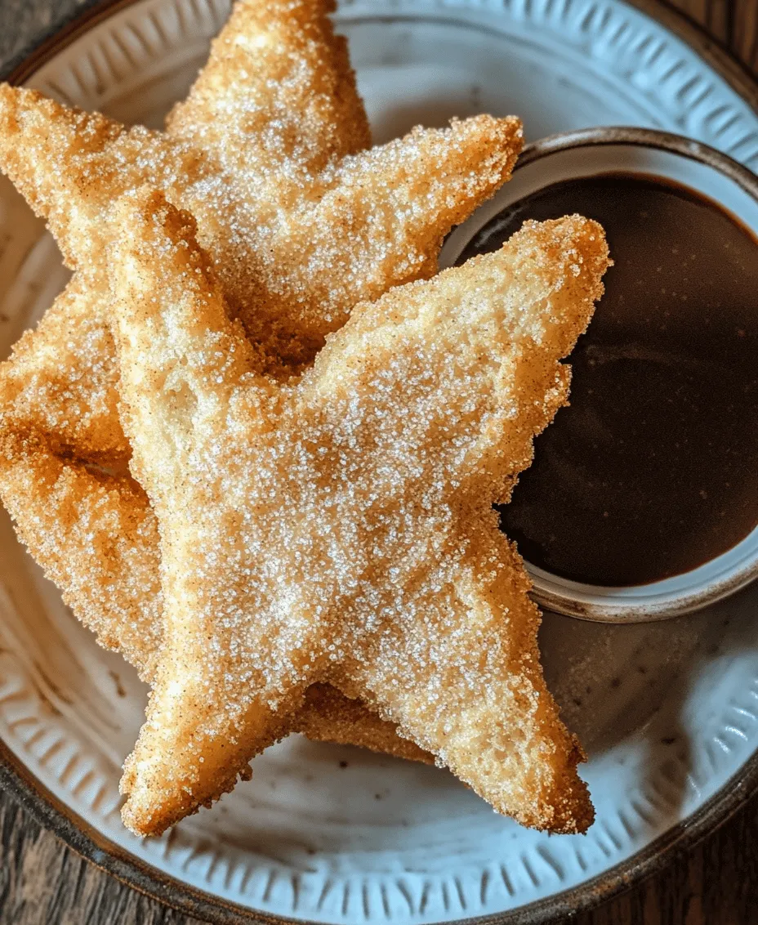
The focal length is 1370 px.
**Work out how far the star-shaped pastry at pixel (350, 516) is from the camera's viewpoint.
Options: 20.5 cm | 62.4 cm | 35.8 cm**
20.5 cm

